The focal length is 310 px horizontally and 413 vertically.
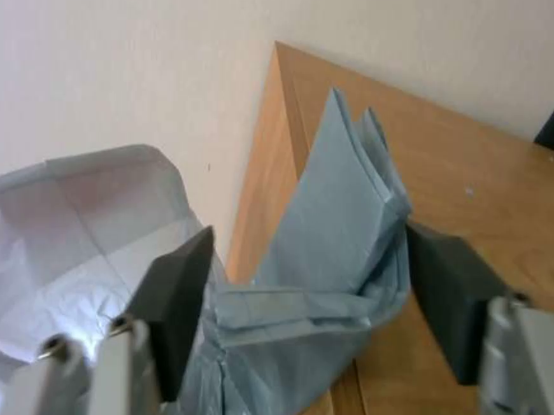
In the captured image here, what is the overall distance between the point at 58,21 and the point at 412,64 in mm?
383

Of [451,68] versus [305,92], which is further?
[451,68]

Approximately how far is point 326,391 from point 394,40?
324 millimetres

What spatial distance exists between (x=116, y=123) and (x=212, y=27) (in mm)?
144

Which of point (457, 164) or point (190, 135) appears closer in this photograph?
point (457, 164)

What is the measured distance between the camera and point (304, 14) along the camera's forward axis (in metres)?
0.328

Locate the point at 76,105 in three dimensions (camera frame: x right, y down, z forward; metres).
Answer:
(-0.229, -0.088, 0.353)

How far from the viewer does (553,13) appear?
34.8 centimetres

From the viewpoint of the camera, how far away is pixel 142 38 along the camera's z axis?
326mm

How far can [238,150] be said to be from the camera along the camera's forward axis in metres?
0.395

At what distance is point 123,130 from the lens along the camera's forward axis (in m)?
0.371

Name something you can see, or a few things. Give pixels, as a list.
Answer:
- bag [330, 260]

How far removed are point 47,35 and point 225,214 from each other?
24.8cm

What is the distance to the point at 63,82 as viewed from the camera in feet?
1.115

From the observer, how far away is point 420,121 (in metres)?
0.324

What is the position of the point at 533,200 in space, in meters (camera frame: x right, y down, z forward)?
(0.240, -0.005, 0.284)

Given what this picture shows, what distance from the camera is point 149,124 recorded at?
14.56 inches
